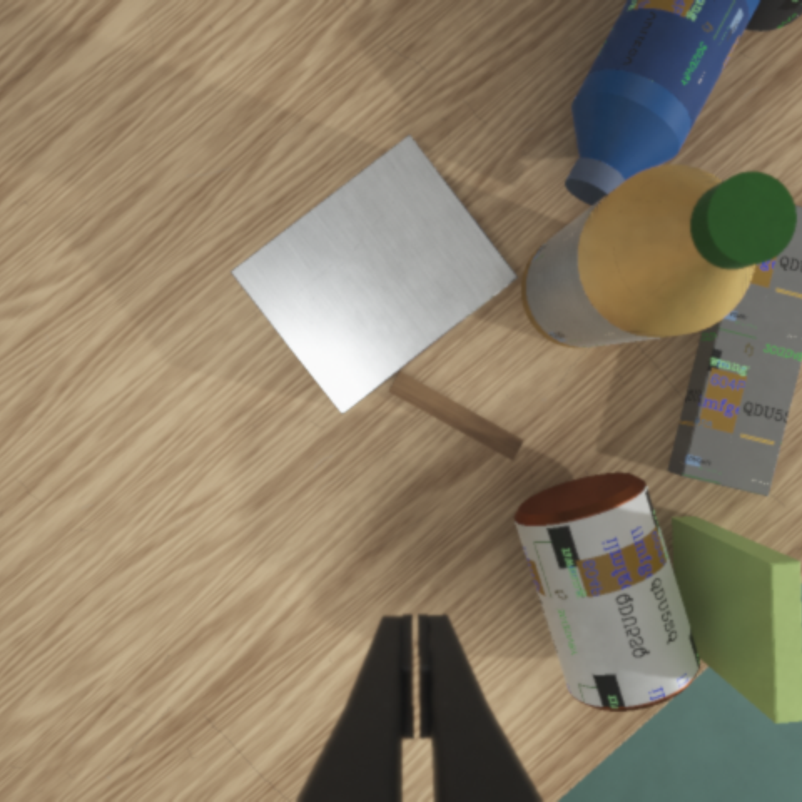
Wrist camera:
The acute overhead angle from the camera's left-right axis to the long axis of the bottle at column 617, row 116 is 62 degrees.
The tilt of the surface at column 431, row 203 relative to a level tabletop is 0 degrees.
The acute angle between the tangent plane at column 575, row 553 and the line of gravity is 62 degrees.
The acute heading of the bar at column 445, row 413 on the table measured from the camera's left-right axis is 29 degrees.
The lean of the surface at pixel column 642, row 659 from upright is 88 degrees.
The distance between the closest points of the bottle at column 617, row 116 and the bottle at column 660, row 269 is 0.8 cm.
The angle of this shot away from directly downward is 3 degrees.
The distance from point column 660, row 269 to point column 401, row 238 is 15.6 cm.
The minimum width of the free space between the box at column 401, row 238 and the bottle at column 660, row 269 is 1.0 cm.
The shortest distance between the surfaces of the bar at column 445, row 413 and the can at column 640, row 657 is 2.3 cm.
